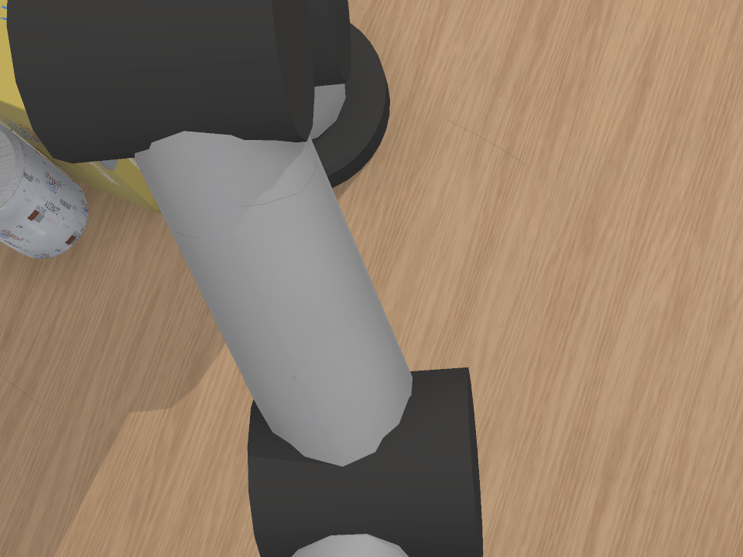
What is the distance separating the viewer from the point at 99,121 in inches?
19.39

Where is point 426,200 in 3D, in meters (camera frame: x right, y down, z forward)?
(0.040, -0.056, 0.832)

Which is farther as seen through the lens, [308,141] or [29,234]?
[29,234]

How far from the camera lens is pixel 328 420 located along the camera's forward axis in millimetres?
561

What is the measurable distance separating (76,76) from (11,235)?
339 mm

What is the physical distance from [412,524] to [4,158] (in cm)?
36.8

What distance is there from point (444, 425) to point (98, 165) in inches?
12.56

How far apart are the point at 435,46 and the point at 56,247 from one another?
313mm

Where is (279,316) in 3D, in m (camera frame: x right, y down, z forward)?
(-0.042, 0.018, 0.538)

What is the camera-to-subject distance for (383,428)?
57.2cm

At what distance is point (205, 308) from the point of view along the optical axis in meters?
0.835

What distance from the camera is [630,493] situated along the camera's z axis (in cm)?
77.0

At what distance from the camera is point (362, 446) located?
1.868 ft

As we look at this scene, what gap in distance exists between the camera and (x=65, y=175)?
0.834 metres

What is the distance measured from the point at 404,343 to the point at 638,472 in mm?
179

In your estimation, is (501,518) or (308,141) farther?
(501,518)

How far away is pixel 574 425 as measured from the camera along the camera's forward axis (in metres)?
0.784

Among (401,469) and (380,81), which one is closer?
(401,469)

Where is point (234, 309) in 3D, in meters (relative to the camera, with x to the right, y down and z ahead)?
(-0.064, 0.015, 0.541)

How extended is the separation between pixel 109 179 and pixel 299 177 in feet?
0.999

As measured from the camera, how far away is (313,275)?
53.6cm
